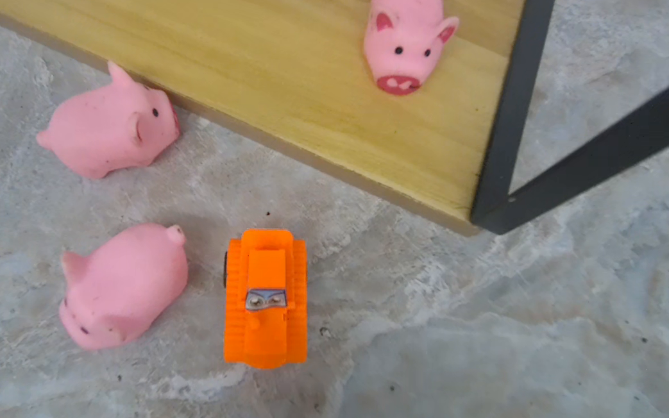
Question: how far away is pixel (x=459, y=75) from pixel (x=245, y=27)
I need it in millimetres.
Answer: 96 millimeters.

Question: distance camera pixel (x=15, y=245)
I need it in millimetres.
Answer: 155 millimeters.

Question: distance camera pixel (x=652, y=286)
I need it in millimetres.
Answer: 195 millimeters.

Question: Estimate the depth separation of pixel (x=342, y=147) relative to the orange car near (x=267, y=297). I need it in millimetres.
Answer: 39 millimeters.

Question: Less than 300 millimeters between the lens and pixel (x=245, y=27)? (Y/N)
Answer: Y.

